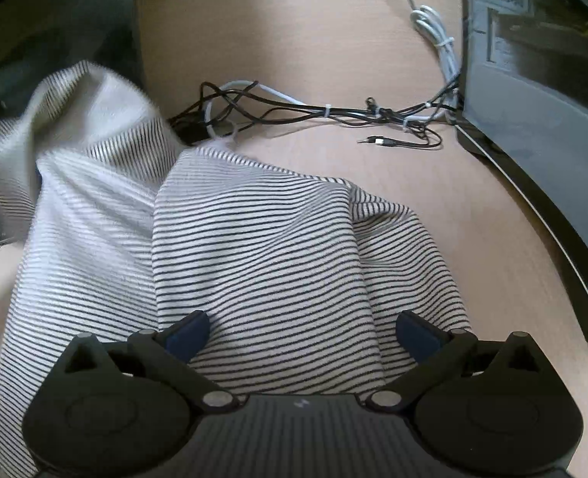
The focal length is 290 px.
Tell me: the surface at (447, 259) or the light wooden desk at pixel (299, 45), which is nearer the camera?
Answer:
surface at (447, 259)
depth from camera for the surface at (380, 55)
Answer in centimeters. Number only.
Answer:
35.3
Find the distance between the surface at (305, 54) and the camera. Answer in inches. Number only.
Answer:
14.5
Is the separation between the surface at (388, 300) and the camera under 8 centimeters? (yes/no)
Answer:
No
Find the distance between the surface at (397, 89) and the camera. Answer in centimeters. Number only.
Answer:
37.9
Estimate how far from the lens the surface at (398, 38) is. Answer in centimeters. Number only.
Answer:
33.0
